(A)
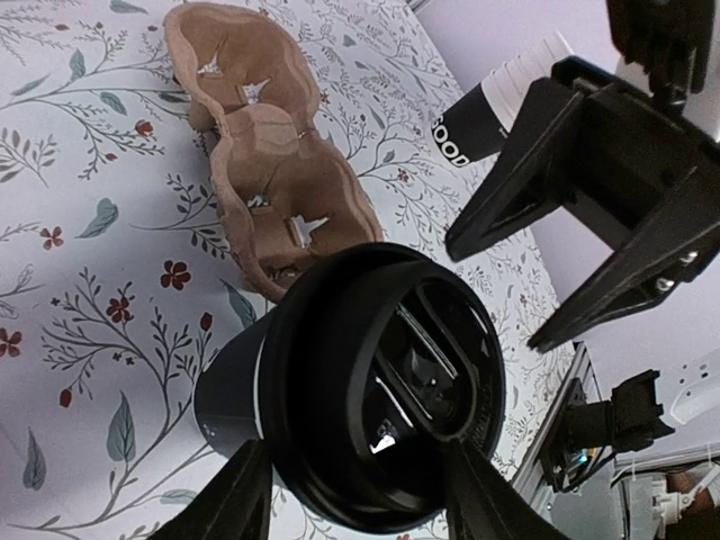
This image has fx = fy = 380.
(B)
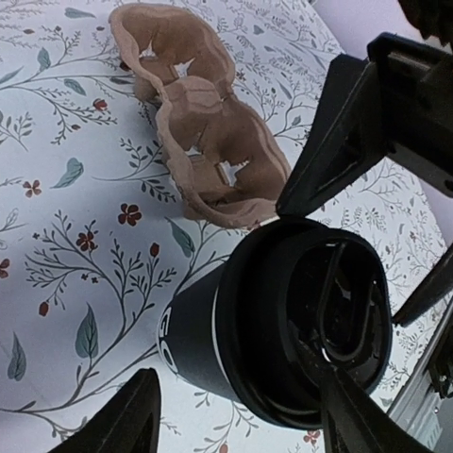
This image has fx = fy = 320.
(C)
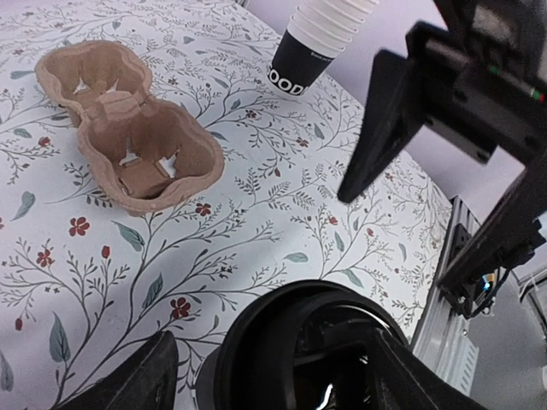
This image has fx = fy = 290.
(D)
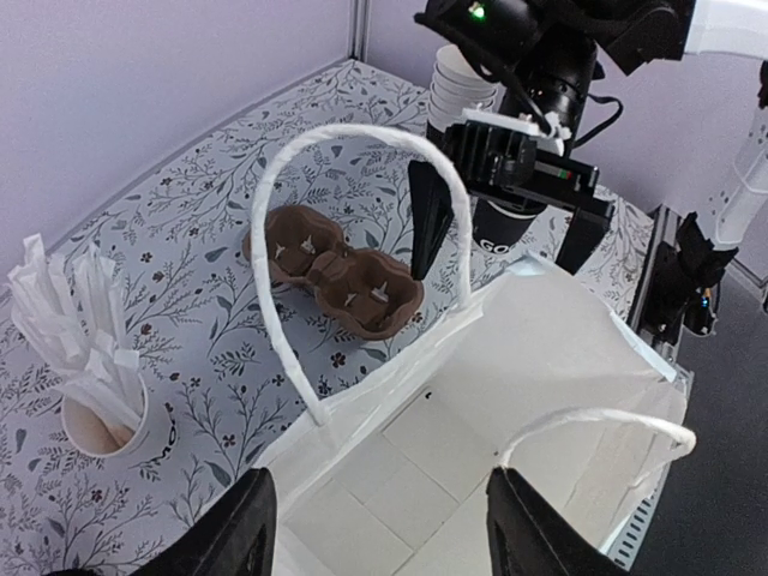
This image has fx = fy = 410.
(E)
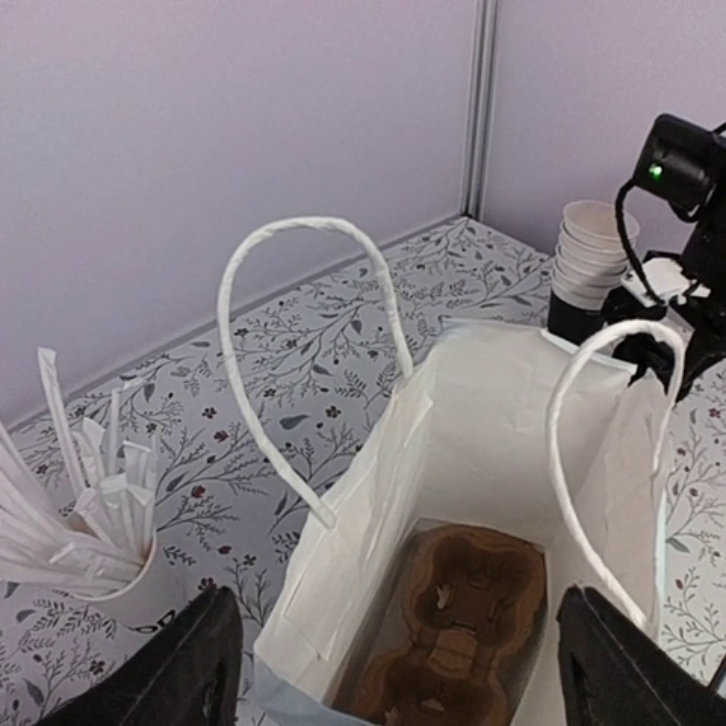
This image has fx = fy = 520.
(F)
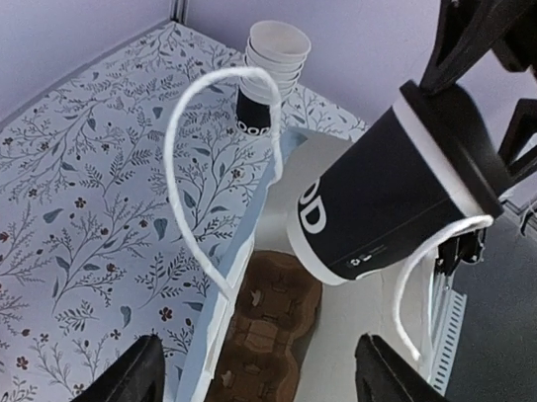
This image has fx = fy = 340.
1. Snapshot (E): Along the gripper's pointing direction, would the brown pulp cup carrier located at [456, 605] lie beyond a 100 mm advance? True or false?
True
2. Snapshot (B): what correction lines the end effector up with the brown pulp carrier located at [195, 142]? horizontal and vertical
Shift it 36 mm to the left and 37 mm up.
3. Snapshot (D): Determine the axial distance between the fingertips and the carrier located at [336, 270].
Roughly 344 mm.
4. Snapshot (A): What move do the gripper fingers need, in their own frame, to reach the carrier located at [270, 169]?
Should be 51 mm to the left, 45 mm up and 153 mm forward.
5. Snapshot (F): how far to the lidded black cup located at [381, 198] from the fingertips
It's 95 mm.
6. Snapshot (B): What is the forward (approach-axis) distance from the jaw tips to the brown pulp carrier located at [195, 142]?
190 mm.
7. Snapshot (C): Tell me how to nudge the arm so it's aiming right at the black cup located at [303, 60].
Shift 42 mm to the right and 103 mm up.
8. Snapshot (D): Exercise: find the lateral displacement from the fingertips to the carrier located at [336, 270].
Best guess: 50 mm to the left.
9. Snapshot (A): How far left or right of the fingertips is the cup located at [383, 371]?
My estimate is 7 mm to the right.
